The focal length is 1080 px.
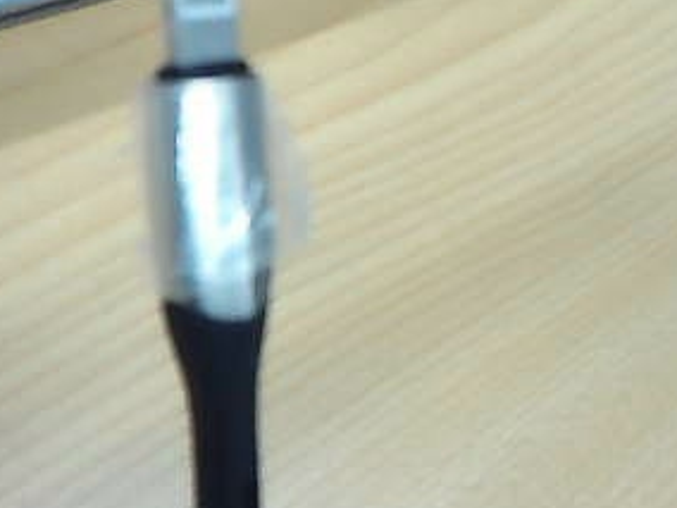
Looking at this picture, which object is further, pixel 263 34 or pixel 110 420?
pixel 263 34

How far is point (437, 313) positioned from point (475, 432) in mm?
25

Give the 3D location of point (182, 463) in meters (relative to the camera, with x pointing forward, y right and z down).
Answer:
(0.186, -0.026, 0.035)

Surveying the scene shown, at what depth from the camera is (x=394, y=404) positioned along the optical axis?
0.706 feet

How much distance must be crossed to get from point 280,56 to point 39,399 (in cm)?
8.4

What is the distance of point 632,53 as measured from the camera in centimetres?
28.9

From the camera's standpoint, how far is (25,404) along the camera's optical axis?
0.173 m

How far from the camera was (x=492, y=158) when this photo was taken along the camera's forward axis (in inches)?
9.74

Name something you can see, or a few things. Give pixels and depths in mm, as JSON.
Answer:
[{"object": "silver-white plug", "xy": [203, 146], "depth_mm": 77}]

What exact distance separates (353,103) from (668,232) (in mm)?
101

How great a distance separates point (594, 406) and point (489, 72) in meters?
0.080

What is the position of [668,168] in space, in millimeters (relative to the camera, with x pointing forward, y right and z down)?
(286, 88, -23)

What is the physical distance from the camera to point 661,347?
0.873 feet

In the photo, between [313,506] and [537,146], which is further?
[537,146]

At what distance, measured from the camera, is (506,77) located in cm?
25.7

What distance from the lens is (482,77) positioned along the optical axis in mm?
252

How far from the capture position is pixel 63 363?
0.583 feet

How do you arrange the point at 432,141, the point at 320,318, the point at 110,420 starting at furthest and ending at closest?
the point at 432,141
the point at 320,318
the point at 110,420
